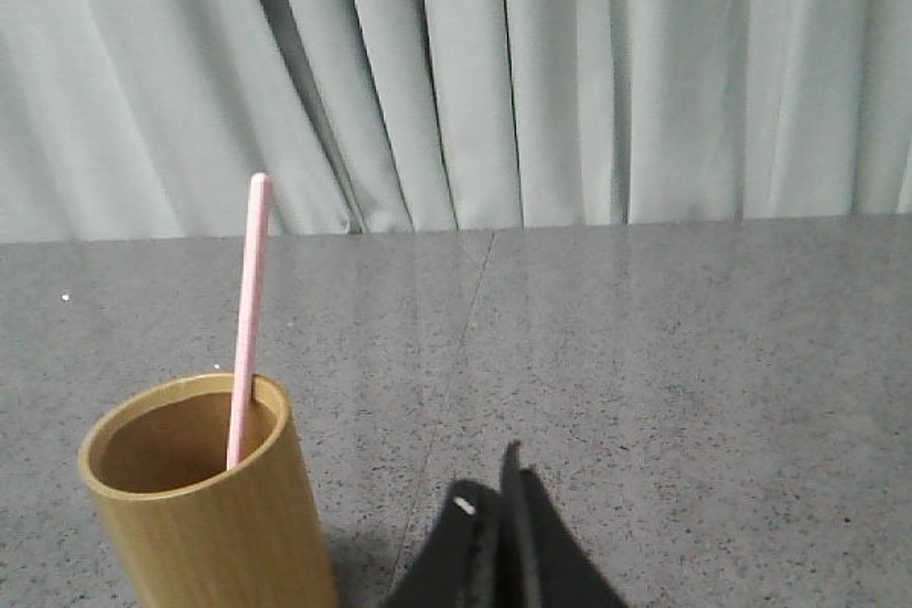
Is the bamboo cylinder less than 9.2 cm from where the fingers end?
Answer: nope
